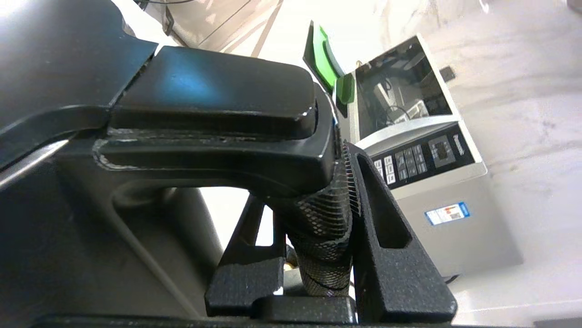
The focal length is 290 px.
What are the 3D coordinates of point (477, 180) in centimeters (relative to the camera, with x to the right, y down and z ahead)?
(28.3, 2.2, 44.4)

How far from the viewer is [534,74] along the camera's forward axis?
926mm

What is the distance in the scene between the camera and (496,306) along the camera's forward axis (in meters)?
0.638

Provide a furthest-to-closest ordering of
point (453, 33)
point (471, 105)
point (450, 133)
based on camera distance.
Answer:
point (453, 33), point (471, 105), point (450, 133)

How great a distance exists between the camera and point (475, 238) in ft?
1.865

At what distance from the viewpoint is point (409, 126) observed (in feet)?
1.735

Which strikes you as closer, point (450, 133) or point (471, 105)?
point (450, 133)

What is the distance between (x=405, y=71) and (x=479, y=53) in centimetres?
69.3

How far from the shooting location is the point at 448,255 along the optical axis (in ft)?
2.036

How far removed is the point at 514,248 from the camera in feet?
1.939

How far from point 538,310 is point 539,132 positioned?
479mm

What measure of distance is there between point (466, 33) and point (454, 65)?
8.32 inches

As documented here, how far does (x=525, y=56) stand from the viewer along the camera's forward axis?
98.8 cm

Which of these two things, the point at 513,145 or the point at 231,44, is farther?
the point at 231,44

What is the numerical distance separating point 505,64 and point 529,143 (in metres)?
0.377

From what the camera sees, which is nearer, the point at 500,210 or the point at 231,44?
the point at 500,210

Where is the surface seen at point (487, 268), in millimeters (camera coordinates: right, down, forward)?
(443, 233, 659)

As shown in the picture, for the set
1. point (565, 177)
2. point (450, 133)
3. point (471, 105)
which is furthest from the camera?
point (471, 105)

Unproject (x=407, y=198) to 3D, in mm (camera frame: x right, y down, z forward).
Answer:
(188, 54, 480)

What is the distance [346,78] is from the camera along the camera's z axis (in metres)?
0.880

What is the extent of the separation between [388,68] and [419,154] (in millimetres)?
334

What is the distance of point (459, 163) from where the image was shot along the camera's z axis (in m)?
0.441

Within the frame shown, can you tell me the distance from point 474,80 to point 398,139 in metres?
0.754
